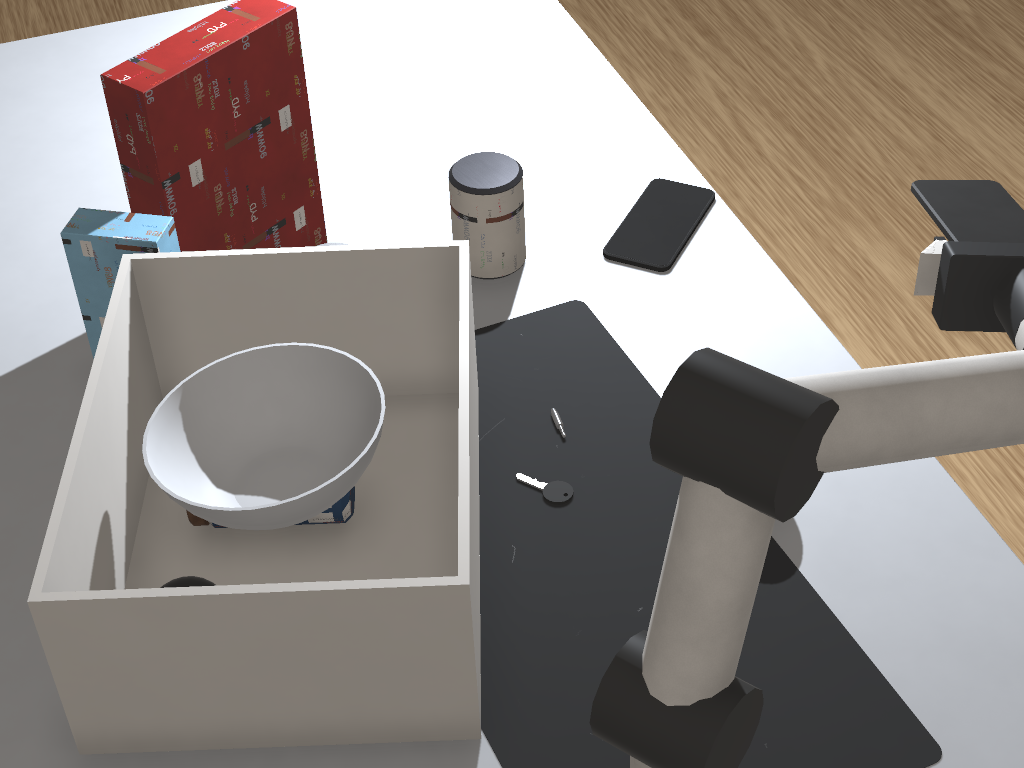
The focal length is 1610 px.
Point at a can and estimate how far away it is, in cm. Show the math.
Pixel: (489, 212)
Endpoints: (483, 152), (492, 278)
Size in the image = sqrt((492 - 483)^2 + (278 - 152)^2) = 126 px
Real size: about 12.7 cm
Depth = focal length * real size / size in the image = 1610 * 12.7 / 126 = 162.3 cm
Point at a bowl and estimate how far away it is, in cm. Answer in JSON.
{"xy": [266, 435], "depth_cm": 135.3}
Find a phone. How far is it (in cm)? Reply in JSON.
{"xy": [659, 225], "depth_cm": 168.3}
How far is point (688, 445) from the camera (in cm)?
89.0
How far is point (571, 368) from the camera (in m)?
1.52
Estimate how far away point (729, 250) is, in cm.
165.9
